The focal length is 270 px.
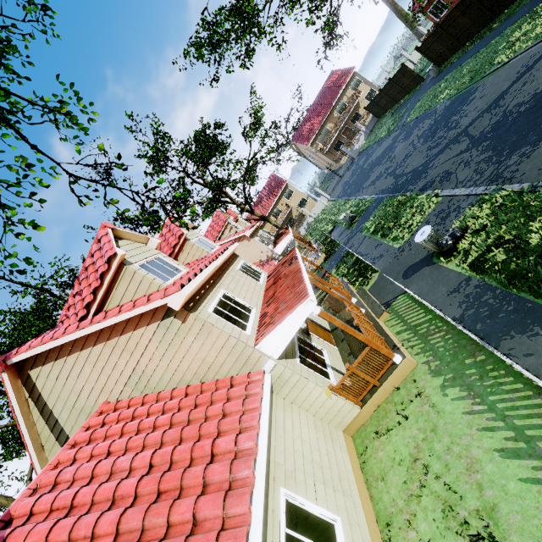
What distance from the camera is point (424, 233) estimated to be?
8.76 m

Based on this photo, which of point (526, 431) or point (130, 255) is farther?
point (130, 255)

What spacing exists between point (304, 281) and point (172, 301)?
3723mm

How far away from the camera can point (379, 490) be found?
6133 millimetres

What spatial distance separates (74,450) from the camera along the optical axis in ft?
20.1

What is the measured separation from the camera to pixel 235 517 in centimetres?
398

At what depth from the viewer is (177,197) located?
987 cm

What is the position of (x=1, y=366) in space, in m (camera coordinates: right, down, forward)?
(-7.27, 2.57, 7.30)

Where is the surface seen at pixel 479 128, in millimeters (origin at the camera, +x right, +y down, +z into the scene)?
(8841, -6043, 11477)

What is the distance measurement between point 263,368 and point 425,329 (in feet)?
15.5

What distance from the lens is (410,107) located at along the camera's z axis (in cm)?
2420

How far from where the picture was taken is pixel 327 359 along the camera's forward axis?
9.33 meters

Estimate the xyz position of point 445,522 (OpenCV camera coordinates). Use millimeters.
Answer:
(3020, 4372, 4703)

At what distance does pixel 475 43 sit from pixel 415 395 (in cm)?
2298

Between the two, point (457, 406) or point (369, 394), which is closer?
point (457, 406)

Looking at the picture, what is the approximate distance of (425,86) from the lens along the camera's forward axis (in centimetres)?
2333

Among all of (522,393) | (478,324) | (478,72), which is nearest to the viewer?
(522,393)

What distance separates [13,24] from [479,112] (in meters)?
19.5

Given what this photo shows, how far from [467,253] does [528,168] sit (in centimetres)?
294

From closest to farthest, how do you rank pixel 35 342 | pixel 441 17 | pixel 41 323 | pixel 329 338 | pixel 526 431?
pixel 526 431
pixel 35 342
pixel 329 338
pixel 41 323
pixel 441 17

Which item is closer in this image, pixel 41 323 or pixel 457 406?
pixel 457 406

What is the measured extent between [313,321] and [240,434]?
23.7 feet

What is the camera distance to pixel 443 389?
6.16m
